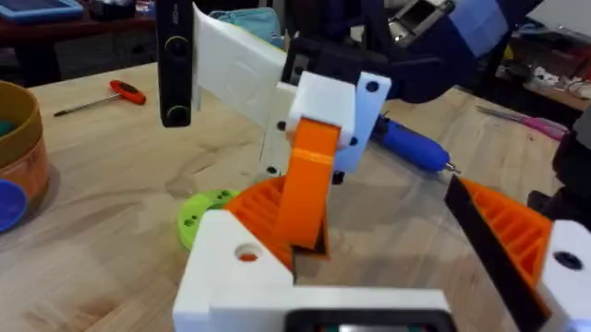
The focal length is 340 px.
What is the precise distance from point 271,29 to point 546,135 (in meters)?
0.655

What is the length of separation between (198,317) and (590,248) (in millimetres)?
124

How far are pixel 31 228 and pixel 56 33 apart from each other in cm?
90.5

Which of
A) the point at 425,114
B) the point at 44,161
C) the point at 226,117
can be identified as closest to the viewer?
the point at 44,161

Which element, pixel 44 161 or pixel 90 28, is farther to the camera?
pixel 90 28

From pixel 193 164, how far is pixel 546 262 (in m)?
0.390

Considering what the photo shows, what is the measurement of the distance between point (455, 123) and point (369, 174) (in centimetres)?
33.2

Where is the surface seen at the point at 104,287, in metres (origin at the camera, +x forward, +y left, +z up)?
(0.284, 0.159, -0.100)

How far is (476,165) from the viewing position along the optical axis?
575mm

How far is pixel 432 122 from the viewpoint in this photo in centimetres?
68.7

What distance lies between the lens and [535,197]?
485mm

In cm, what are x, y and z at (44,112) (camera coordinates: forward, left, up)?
(46.0, 33.9, 7.9)

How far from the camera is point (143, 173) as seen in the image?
0.401 meters

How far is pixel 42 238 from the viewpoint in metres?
0.308

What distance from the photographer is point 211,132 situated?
0.501m

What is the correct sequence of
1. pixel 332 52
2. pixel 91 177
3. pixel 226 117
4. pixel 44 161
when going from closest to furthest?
pixel 332 52, pixel 44 161, pixel 91 177, pixel 226 117

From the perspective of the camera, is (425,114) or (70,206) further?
(425,114)

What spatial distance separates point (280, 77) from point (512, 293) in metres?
0.177

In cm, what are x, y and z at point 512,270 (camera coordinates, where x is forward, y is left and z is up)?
(11.3, -7.4, -3.4)

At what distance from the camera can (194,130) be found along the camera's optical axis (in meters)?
0.496

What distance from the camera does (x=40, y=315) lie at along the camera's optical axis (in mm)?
256

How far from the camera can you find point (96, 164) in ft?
1.306

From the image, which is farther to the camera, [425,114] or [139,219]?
[425,114]
